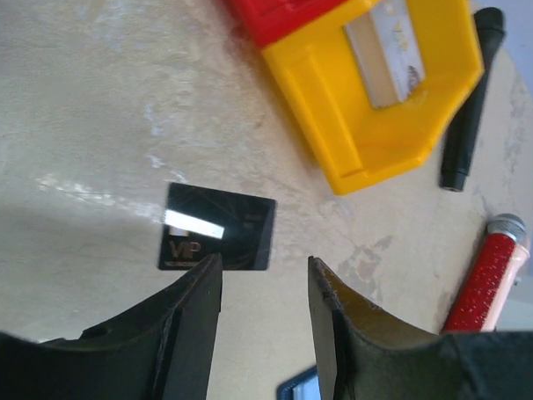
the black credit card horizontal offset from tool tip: left 4 centimetres
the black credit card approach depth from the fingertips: 6 centimetres
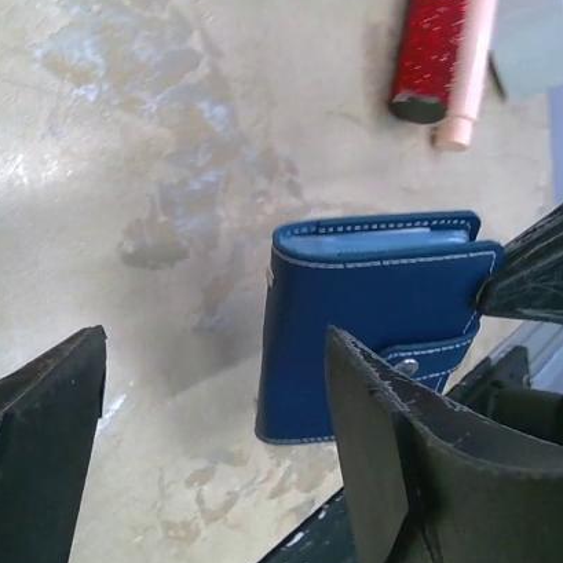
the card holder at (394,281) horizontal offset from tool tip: right 6 centimetres
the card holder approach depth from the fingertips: 3 centimetres
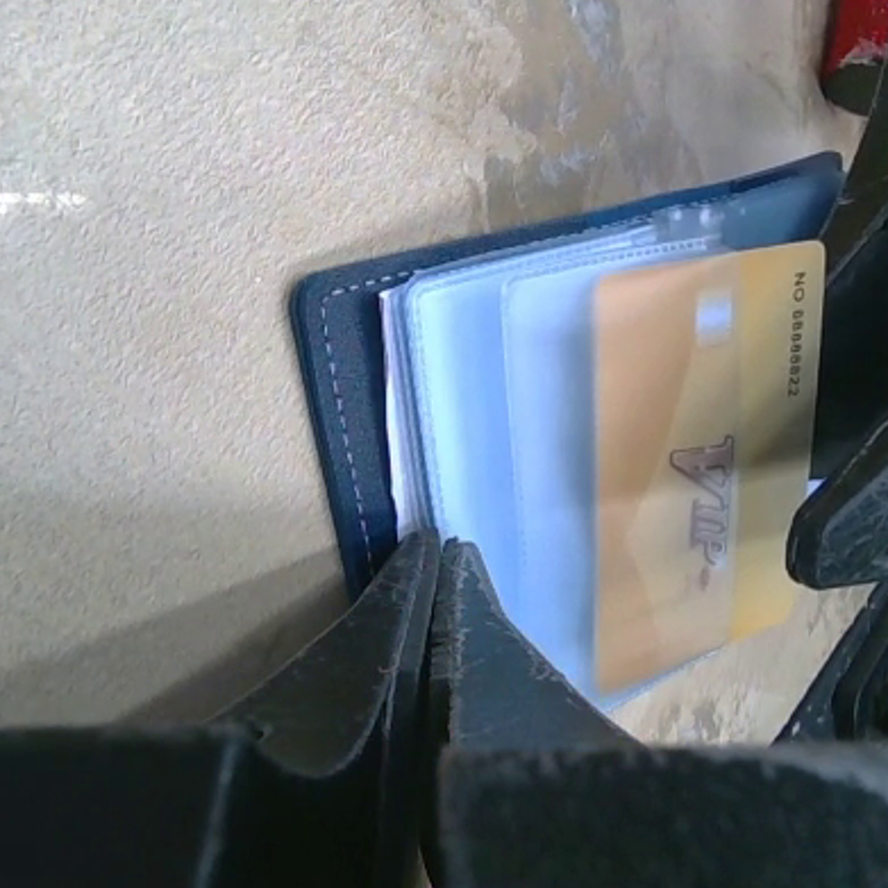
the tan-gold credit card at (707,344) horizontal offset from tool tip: right 5 centimetres
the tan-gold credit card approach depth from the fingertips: 4 centimetres
